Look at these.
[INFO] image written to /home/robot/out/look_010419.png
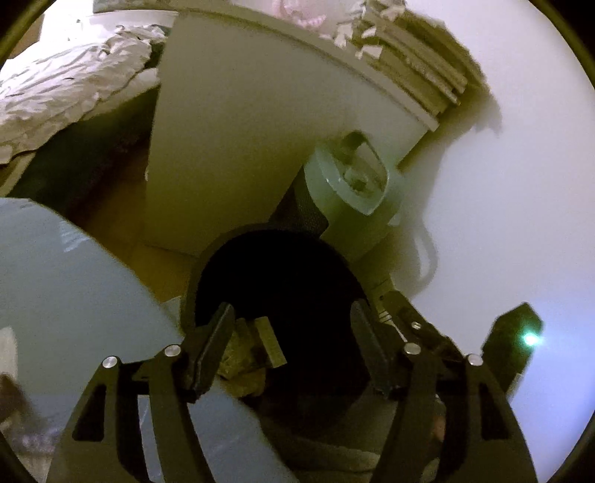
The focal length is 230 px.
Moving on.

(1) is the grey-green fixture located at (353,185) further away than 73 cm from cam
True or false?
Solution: False
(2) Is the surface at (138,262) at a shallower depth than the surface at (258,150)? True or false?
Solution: False
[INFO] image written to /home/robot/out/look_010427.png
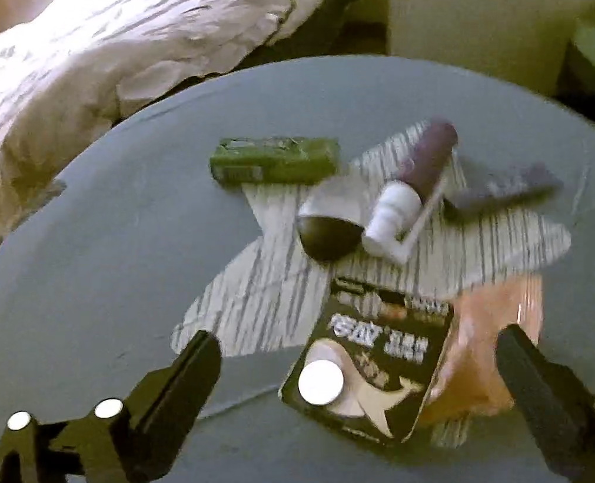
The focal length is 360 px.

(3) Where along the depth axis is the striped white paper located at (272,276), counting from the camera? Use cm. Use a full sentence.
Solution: The distance from the camera to the striped white paper located at (272,276) is 18.7 cm.
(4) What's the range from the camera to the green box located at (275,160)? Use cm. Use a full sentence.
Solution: Relative to the camera, the green box located at (275,160) sits at a depth of 22.0 cm.
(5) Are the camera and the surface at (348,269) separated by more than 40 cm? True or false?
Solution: False
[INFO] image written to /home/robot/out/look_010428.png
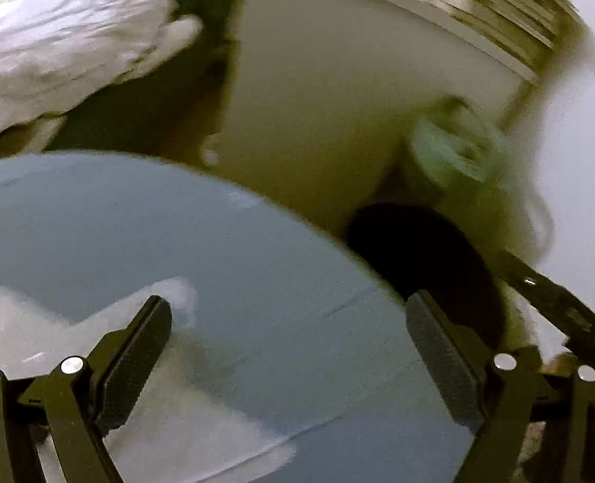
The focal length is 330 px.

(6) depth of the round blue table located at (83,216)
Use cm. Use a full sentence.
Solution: The depth of the round blue table located at (83,216) is 20.9 cm.
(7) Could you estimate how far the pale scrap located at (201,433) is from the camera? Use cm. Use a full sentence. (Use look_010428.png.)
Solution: Measured from the camera, the pale scrap located at (201,433) is 15.5 cm away.
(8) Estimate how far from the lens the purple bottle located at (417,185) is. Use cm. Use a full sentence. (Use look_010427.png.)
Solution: Looking through the camera, the purple bottle located at (417,185) is about 19.0 cm away.
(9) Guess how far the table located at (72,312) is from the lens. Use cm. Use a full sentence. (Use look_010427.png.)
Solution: The distance between the camera and the table located at (72,312) comes out to 18.4 cm.
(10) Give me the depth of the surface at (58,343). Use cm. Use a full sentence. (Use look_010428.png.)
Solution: Along the camera's viewing axis, the surface at (58,343) is 15.2 cm out.
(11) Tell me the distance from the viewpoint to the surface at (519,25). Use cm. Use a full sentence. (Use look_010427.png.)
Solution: From where the picture was taken, the surface at (519,25) is about 49.4 cm away.
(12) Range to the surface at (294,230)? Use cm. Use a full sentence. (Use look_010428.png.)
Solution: Seen from the camera, the surface at (294,230) lies at a depth of 27.3 cm.
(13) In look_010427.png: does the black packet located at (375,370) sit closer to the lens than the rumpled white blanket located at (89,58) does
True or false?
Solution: True
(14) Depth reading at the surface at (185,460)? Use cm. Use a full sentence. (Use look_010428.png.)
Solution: Looking through the camera, the surface at (185,460) is about 14.2 cm away.
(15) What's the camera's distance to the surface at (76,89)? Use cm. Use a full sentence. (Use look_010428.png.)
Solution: The depth of the surface at (76,89) is 47.7 cm.
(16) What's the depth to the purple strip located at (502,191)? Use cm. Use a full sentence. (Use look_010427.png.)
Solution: Relative to the camera, the purple strip located at (502,191) sits at a depth of 19.6 cm.
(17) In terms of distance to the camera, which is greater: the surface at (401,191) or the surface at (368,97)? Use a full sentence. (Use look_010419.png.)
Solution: Comparing how far the surface at (401,191) and the surface at (368,97) are from the camera, the farther is the surface at (368,97).
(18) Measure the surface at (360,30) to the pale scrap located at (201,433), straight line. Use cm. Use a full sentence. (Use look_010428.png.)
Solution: The 3D distance between the surface at (360,30) and the pale scrap located at (201,433) comes to 57.5 cm.
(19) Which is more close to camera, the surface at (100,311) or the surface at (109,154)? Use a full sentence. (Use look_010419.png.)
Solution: In the depth comparison of the surface at (100,311) and the surface at (109,154), the closer one is the surface at (100,311).
